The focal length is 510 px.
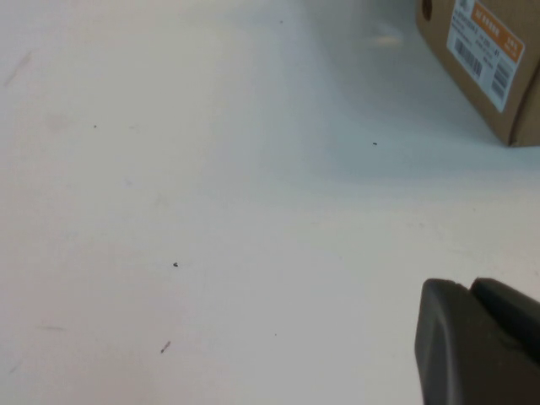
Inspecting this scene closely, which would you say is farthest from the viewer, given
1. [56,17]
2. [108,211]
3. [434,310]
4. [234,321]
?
[56,17]

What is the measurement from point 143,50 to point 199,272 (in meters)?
0.278

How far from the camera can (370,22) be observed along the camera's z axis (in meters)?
0.510

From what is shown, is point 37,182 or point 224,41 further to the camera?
point 224,41

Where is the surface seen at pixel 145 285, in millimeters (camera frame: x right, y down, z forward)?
(-64, 38, 269)

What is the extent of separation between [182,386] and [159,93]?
26.1cm

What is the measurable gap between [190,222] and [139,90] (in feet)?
0.541

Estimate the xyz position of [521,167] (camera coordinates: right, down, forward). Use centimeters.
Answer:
(16.7, -3.1, 33.9)

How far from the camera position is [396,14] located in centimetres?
52.4

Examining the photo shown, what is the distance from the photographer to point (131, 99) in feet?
1.337

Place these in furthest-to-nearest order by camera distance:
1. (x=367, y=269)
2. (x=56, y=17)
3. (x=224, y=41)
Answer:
1. (x=56, y=17)
2. (x=224, y=41)
3. (x=367, y=269)

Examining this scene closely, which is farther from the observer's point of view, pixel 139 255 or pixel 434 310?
pixel 139 255

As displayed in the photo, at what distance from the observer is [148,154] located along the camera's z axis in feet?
1.161

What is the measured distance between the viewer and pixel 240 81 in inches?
16.84

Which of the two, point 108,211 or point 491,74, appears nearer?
point 108,211

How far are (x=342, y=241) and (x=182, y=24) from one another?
328 millimetres

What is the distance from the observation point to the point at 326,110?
1.291 feet

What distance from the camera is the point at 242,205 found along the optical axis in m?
0.315

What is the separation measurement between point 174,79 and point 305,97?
0.113 m

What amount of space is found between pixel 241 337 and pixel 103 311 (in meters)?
0.071

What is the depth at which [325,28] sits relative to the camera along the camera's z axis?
0.502 metres

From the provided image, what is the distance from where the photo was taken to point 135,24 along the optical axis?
0.513 m

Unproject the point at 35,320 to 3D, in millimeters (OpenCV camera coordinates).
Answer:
(-114, 52, 254)
